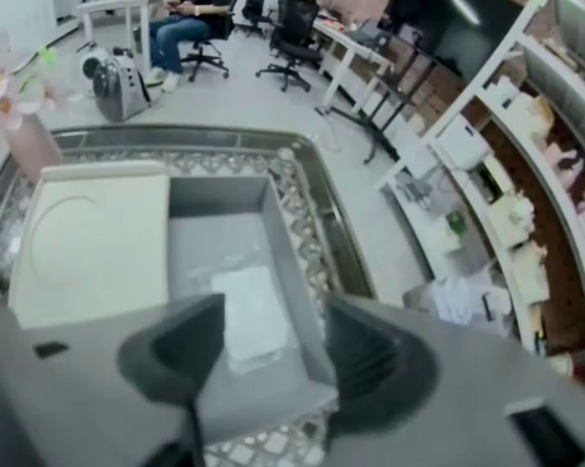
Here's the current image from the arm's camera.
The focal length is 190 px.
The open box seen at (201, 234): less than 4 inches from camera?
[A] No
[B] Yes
A
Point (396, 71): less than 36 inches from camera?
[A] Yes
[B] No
B
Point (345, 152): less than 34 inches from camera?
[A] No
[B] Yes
A
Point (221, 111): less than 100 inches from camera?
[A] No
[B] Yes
B
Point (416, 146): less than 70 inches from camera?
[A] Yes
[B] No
A
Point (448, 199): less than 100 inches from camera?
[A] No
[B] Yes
B
